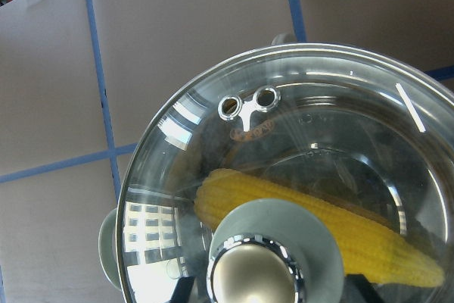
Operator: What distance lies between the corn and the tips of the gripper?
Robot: 7.7 centimetres.
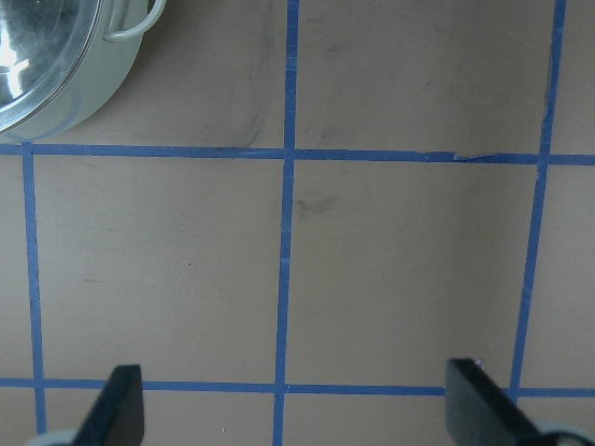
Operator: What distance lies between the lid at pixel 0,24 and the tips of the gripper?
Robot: 35.7 centimetres.
